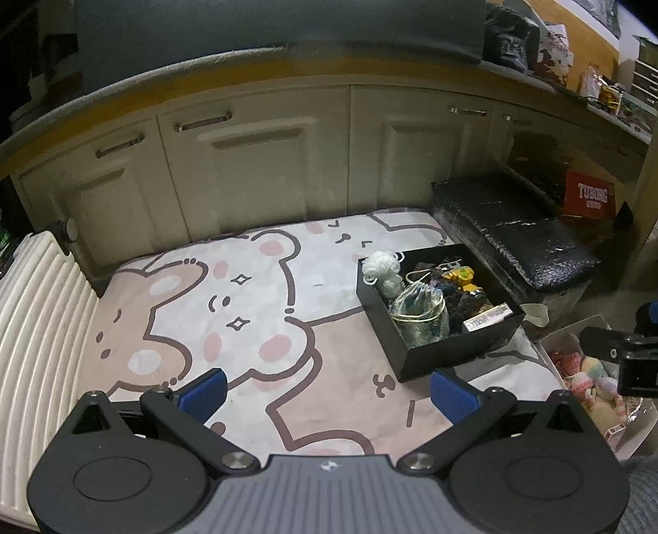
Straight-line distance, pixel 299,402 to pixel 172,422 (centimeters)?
About 32 cm, straight-line.
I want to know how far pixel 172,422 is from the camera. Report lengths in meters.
Pixel 172,422 sits about 0.08 m away.
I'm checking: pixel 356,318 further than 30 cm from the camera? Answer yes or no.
Yes
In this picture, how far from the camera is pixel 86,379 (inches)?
That's 14 in.
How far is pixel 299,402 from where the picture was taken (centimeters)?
Close to 38 cm.
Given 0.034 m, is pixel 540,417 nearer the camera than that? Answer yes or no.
No
